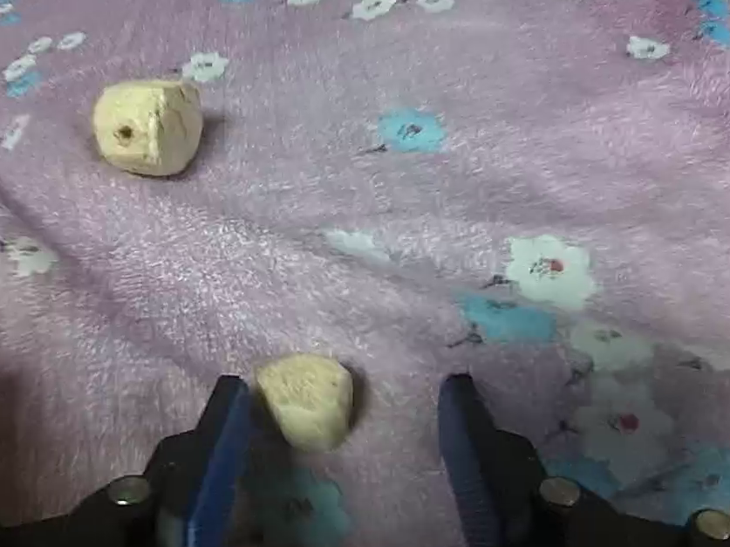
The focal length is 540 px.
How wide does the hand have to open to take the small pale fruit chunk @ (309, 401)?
approximately 0.019 meters

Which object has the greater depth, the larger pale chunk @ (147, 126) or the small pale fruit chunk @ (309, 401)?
the larger pale chunk

